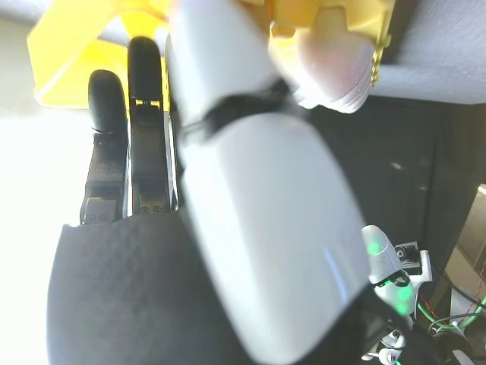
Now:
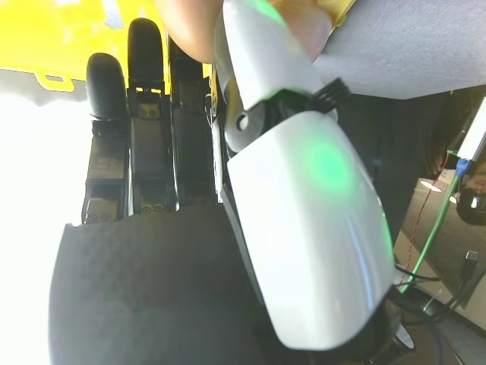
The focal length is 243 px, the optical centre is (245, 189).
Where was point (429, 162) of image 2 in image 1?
out of view
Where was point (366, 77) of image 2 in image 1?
[433, 85]
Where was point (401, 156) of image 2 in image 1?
[460, 162]
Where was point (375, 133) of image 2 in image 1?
[431, 138]
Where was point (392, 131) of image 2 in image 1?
[450, 135]
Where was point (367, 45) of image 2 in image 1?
[451, 59]
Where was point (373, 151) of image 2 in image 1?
[428, 158]
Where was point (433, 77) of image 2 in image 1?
out of view
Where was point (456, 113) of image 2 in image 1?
out of view
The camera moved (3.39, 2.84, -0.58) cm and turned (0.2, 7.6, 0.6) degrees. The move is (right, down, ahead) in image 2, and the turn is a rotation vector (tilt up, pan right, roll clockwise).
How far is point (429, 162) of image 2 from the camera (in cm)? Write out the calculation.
Same point in image 1: out of view, so can't triangulate
Estimated depth ~ 85.3 cm
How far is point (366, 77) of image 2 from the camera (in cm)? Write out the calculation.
Same point in image 1: (433, 85)
Lens distortion: too large to triangulate
Estimated depth ~ 39.2 cm
